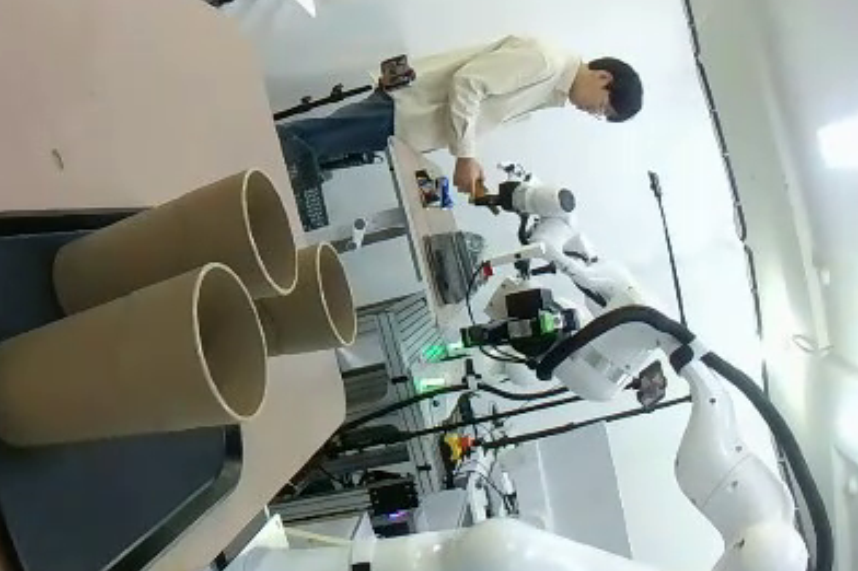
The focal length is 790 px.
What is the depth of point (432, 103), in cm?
235.8
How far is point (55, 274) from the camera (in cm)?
52.2
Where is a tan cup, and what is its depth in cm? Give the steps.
Pixel: (167, 357)
Opposite edges: (100, 305), (143, 432)
Span in pixels = √((143 − 100)² + (432 − 305)²) = 134 px
True span ≈ 7.0 cm
Depth = focal length × true span / span in pixels = 790 × 7.0 / 134 = 41.3 cm
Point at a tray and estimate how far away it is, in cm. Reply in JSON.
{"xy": [86, 513], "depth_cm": 52.6}
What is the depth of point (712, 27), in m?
3.556
